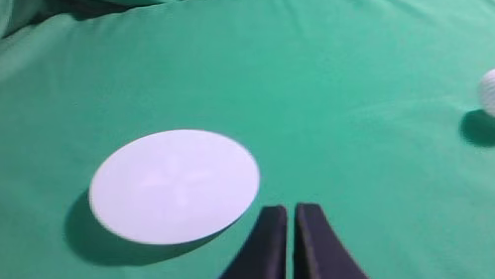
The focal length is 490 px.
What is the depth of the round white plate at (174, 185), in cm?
33.5
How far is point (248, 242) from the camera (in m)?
0.10
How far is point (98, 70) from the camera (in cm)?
53.6
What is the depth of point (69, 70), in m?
0.55
